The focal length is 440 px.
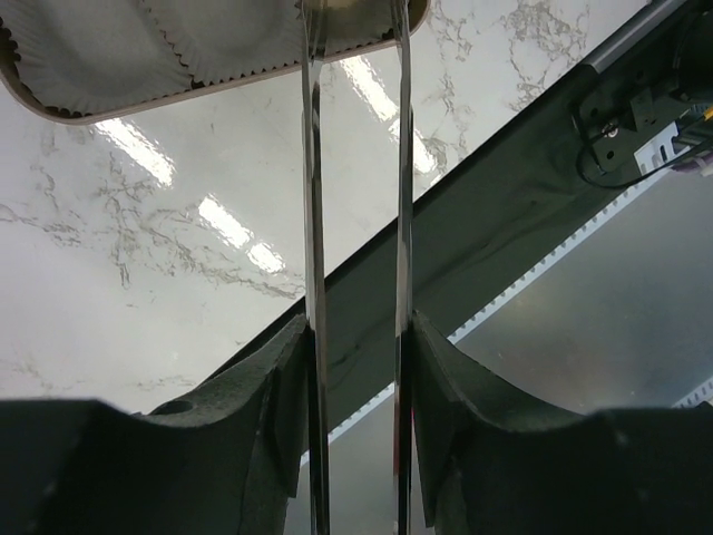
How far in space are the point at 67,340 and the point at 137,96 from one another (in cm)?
17.3

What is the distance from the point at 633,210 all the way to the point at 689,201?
6.4 cm

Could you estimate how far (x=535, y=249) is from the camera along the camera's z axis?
0.361 m

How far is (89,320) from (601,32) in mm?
391

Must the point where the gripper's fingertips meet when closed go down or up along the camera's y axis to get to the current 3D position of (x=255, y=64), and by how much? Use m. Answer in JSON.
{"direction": "up", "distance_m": 0.123}

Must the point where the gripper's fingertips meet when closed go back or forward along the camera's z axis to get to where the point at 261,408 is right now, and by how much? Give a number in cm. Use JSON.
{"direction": "back", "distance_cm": 7.4}

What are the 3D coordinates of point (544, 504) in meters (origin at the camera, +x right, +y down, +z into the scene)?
(0.019, 0.024, 0.045)

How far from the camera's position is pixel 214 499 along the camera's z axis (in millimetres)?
59

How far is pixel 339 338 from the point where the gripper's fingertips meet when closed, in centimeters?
20.0

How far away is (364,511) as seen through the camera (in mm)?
470

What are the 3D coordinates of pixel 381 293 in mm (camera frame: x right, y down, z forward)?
(14, 19, 338)

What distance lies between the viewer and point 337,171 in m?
0.285

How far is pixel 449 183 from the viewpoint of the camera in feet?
1.027

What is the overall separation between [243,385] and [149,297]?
0.233 meters

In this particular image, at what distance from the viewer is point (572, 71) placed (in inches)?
11.87

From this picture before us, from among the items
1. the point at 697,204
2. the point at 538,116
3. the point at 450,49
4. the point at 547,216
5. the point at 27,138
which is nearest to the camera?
the point at 27,138

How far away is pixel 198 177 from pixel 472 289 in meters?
0.226

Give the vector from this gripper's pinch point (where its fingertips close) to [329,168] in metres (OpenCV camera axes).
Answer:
(-0.020, -0.083, 0.133)

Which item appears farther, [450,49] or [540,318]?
[540,318]

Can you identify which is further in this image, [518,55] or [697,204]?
[697,204]

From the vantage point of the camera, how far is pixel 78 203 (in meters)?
0.248

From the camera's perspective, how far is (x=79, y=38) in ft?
0.654

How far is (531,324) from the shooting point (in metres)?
0.405

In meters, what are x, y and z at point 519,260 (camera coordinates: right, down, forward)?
(0.130, -0.008, 0.361)

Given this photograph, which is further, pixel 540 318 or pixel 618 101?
pixel 540 318

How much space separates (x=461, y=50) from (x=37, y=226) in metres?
0.274

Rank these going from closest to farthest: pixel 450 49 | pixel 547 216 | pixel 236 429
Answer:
1. pixel 236 429
2. pixel 450 49
3. pixel 547 216
